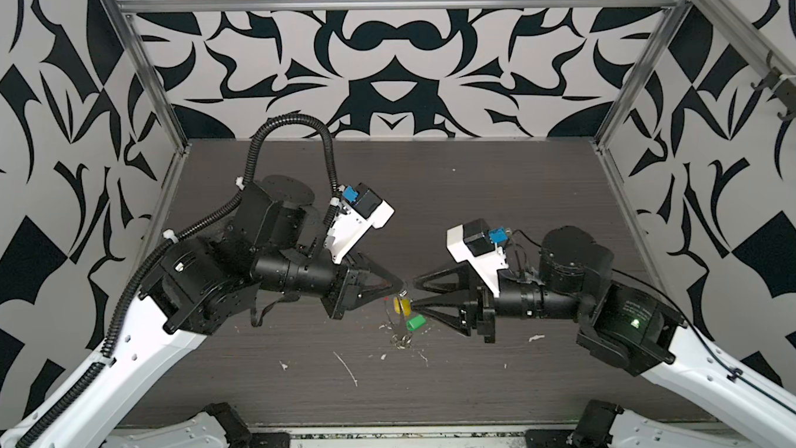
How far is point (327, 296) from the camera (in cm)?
51.2
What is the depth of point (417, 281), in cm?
58.6
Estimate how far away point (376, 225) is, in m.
0.52
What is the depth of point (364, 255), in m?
0.54
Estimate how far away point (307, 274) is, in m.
0.49
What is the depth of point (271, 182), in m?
0.46
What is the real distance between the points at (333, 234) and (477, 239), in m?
0.16
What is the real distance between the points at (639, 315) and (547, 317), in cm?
9.5
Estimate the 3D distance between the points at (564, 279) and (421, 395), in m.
0.46
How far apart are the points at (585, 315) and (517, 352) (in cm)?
43.0
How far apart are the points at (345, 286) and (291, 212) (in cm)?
10.7
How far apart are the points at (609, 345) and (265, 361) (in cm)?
63.0
